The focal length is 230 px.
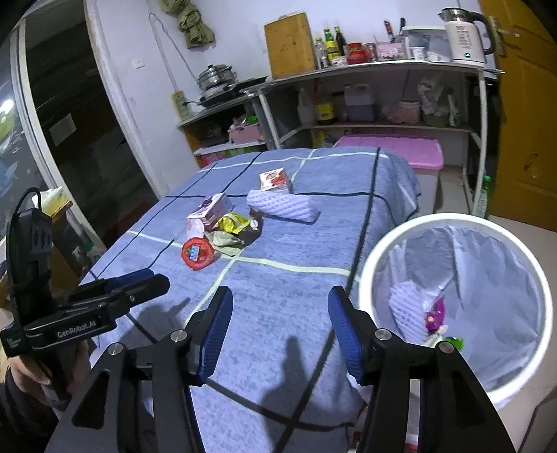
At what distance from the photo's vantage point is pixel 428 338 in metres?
0.238

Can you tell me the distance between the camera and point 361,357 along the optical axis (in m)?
0.065

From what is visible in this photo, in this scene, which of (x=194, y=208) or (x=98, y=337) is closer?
(x=98, y=337)

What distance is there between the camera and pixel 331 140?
1289mm

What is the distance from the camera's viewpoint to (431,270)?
0.935ft

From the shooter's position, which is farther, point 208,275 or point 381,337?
point 208,275

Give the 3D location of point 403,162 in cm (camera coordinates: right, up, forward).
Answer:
(29.5, 15.5, 45.9)

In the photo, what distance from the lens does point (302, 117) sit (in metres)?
1.224

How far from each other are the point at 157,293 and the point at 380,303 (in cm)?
22.8

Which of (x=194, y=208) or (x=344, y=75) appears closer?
(x=194, y=208)

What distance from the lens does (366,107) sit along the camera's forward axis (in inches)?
39.52

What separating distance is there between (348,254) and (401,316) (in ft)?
0.361

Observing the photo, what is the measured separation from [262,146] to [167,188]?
738 millimetres

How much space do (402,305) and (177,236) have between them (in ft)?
1.290

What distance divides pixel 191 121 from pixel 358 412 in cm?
160.4

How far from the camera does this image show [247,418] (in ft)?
0.438

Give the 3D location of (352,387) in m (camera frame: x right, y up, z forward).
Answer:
(0.062, -0.132, 0.145)

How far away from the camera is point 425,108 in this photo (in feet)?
2.684

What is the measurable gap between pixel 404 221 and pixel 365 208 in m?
0.177

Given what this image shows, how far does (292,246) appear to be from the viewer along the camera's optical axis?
11.21 inches

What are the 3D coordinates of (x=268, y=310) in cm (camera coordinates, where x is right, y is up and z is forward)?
(-1.0, -8.5, 21.9)

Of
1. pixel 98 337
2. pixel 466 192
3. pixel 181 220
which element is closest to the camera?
pixel 98 337

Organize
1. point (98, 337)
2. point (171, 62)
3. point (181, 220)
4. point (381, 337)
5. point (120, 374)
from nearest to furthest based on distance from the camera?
point (120, 374), point (381, 337), point (98, 337), point (181, 220), point (171, 62)
